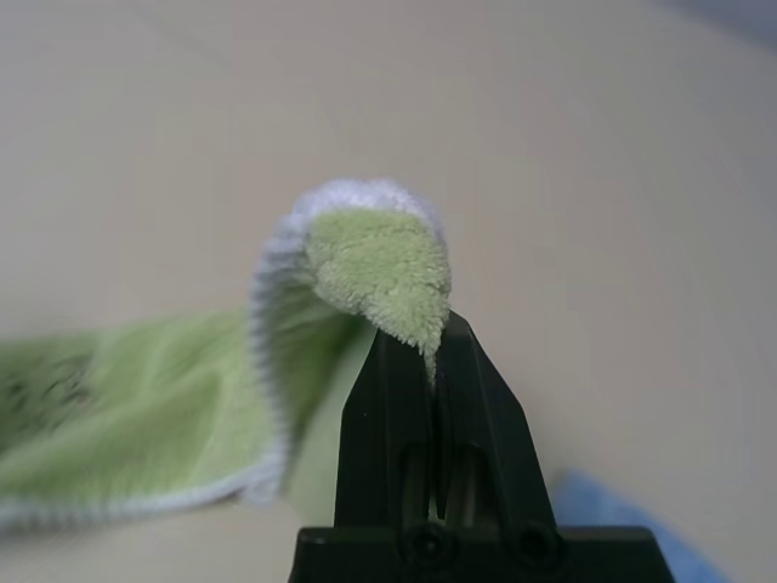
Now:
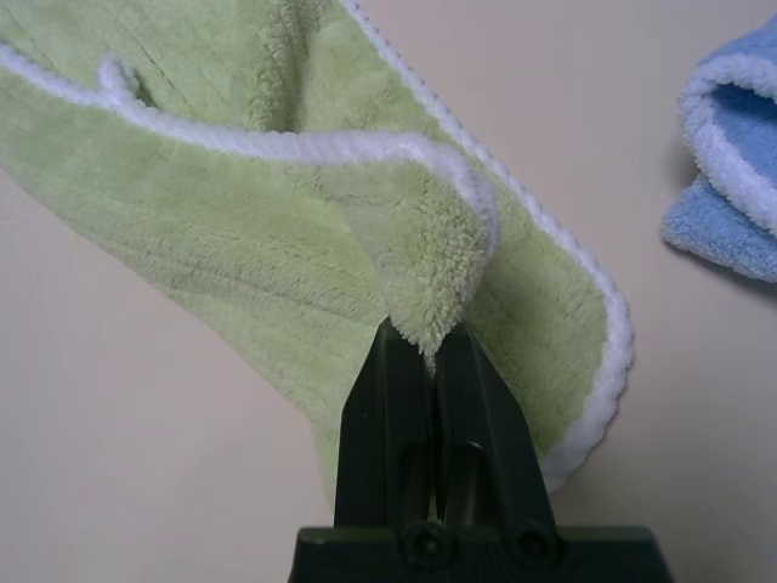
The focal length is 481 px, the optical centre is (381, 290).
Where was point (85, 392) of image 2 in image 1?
out of view
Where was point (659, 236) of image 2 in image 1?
out of view
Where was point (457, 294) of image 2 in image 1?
moved
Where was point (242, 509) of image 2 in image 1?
out of view
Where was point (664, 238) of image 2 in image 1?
out of view
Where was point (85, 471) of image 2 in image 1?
out of view
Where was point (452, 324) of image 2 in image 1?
moved
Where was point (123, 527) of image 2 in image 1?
out of view
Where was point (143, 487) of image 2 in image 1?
out of view
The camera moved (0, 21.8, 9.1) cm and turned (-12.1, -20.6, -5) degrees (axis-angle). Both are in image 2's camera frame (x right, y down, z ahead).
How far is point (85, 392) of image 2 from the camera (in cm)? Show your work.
In image 1: out of view, so can't triangulate
Estimated depth ~ 20.6 cm
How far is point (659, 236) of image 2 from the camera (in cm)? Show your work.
In image 1: out of view, so can't triangulate
Estimated depth ~ 17.5 cm
